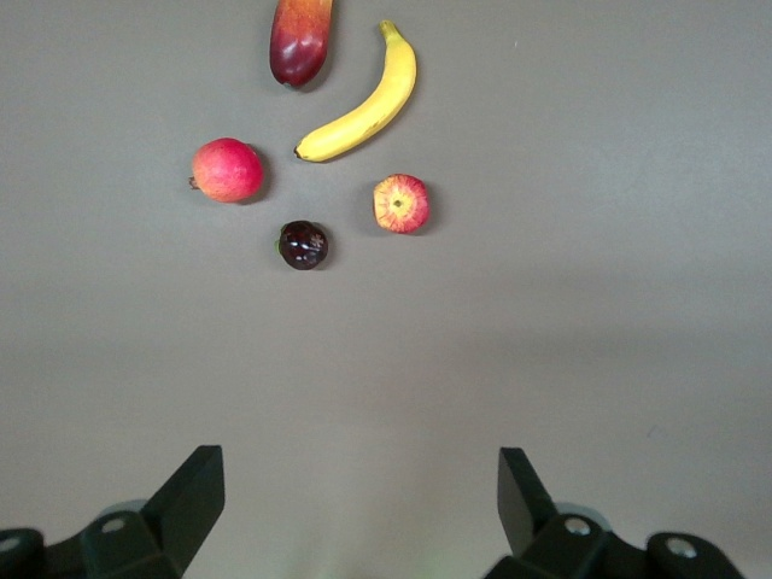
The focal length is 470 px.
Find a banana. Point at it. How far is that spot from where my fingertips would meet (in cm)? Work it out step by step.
Where the fingertips would meet: at (360, 471), depth ≈ 16.4 cm
Banana: at (357, 126), depth ≈ 54.5 cm
Ahead = object depth - fingertip depth = 54.5 - 16.4 = 38.1 cm
Right of the fingertips ≈ -2.7 cm
Down from the fingertips ≈ -25.9 cm
Straight-line distance = √(ahead² + right² + down²) = √(38.1² + (-2.7)² + (-25.9)²) = 46.1 cm
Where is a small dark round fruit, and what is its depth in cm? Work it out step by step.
Location: (302, 244)
Edge pixels: (276, 245), (327, 245)
Apparent size = 327 - 276 = 51 px
Actual size ≈ 6.1 cm
Distance = focal length · actual size / apparent size = 470 · 6.1 / 51 = 56.2 cm
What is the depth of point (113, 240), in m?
0.623
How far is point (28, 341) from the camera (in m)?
0.654
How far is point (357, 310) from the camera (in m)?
0.620
